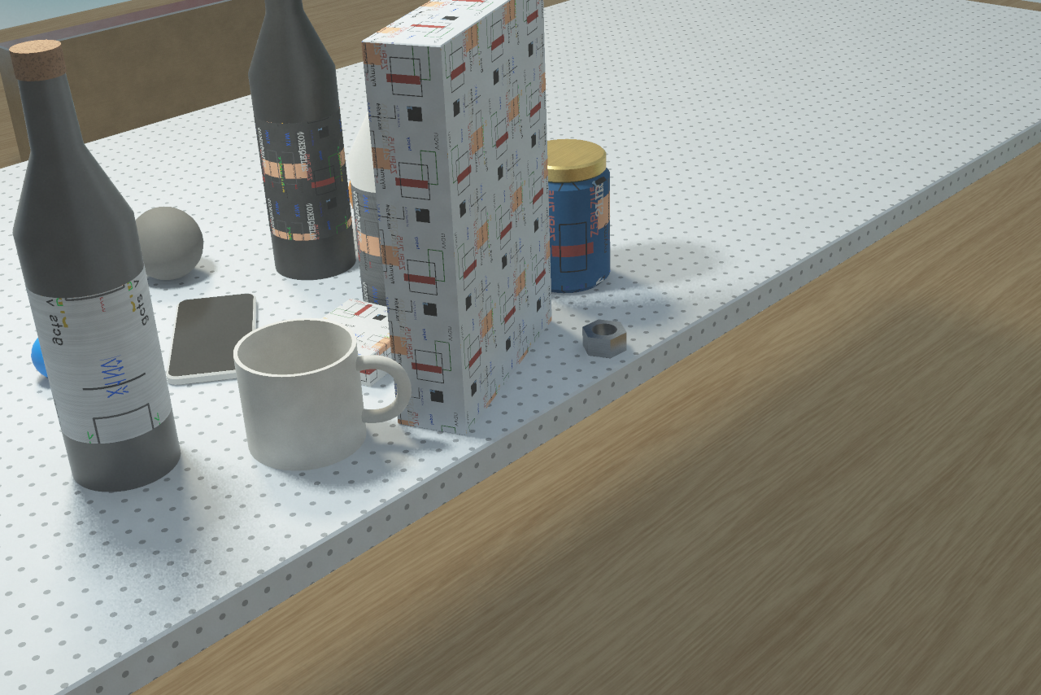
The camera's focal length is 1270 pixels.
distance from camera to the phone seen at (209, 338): 105.7 centimetres
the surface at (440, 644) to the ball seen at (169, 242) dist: 95.9 centimetres
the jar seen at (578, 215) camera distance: 108.5 centimetres
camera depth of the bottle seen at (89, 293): 80.8 centimetres
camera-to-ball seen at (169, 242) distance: 113.8 centimetres
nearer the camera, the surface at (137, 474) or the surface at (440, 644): The surface at (137, 474)
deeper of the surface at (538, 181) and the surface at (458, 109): The surface at (538, 181)
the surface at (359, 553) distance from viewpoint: 85.2 centimetres
